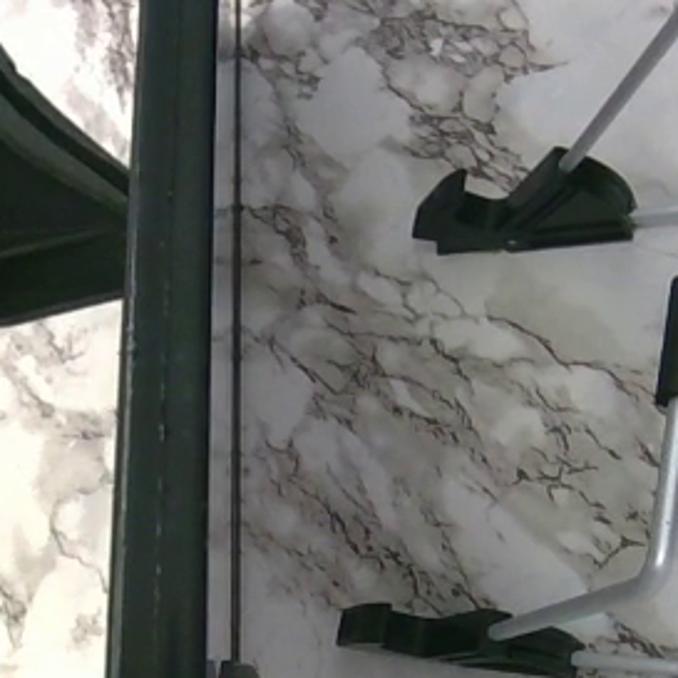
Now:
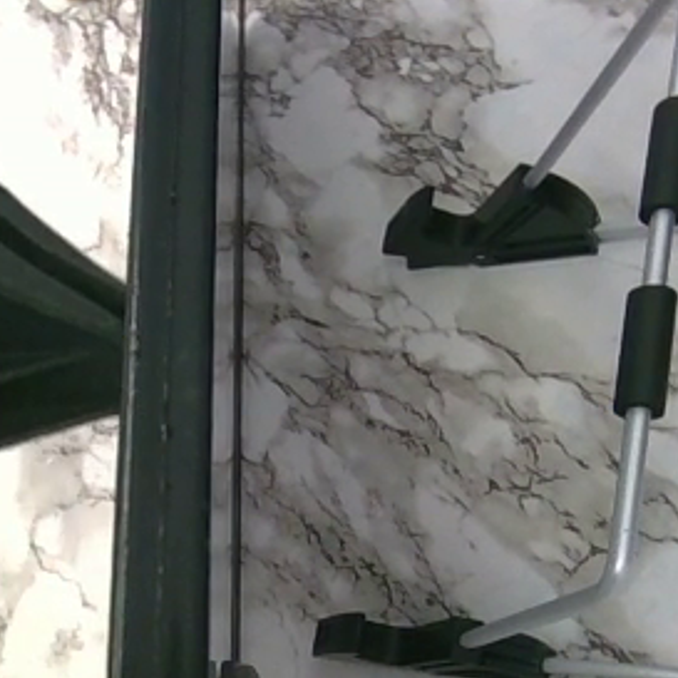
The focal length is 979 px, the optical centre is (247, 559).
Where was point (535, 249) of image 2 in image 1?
[568, 235]
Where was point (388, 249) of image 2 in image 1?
[418, 234]
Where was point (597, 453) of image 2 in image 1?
[629, 443]
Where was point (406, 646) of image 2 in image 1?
[431, 638]
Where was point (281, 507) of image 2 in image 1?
[306, 495]
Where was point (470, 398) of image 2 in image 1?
[499, 386]
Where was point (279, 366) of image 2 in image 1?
[304, 352]
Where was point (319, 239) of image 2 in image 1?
[346, 223]
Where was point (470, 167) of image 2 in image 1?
[502, 151]
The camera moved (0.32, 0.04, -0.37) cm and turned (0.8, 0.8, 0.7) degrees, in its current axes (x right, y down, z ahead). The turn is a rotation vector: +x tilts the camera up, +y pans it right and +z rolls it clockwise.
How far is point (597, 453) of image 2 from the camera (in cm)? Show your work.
Same point in image 1: (629, 443)
Lens distortion: small
With the camera's turn undone = (629, 443) rotated by (-0.8, -0.8, -0.7) degrees = (611, 453)
Parallax in x = 611 - 597 = 14 px
Pixels from centre = 611 - 247 = 364 px
Depth = (focal length * move right - pixels from centre * move ahead) / parallax = (979 * 0.32 - 364 * (-0.37)) / 14 = (313.28 - (-134.68)) / 14 = 447.96 / 14 = 32.0 cm
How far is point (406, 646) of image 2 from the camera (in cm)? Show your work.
Same point in image 1: (431, 638)
Lens distortion: small
With the camera's turn undone = (431, 638) rotated by (-0.8, -0.8, -0.7) degrees = (418, 649)
Parallax in x = 418 - 406 = 12 px
Pixels from centre = 418 - 247 = 171 px
Depth = (focal length * move right - pixels from centre * move ahead) / parallax = (979 * 0.32 - 171 * (-0.37)) / 12 = (313.28 - (-63.27)) / 12 = 376.55 / 12 = 31.4 cm
